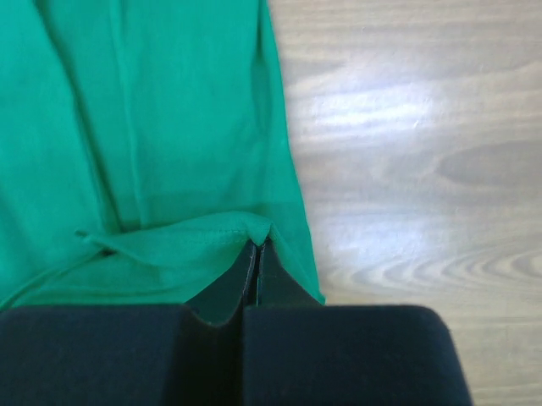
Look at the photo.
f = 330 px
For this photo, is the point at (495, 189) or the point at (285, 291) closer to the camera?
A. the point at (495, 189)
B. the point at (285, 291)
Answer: B
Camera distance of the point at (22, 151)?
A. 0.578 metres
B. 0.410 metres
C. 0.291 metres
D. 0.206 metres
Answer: D
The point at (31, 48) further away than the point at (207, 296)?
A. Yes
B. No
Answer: A
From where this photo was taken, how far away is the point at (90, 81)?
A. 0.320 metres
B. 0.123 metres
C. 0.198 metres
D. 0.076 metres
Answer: C
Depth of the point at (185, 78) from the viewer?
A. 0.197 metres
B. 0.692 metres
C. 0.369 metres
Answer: A
